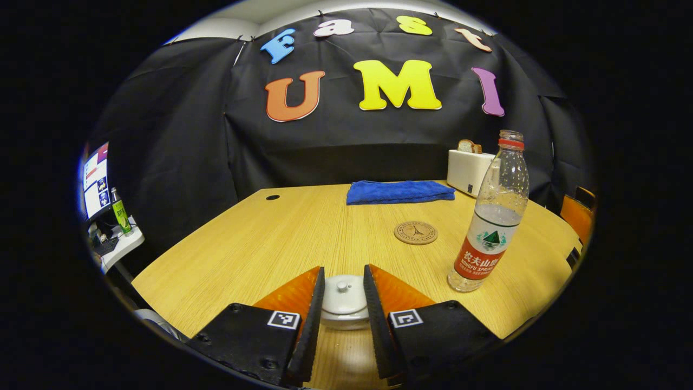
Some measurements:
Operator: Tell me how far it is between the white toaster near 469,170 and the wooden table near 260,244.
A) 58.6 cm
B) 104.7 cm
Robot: A
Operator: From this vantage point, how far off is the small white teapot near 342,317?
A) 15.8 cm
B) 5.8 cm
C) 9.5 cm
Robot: C
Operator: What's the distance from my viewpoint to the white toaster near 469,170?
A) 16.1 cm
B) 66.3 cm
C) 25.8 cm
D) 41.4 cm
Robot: D
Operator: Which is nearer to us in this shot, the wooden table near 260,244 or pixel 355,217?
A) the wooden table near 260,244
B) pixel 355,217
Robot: A
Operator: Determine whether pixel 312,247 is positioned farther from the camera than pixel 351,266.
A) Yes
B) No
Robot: A
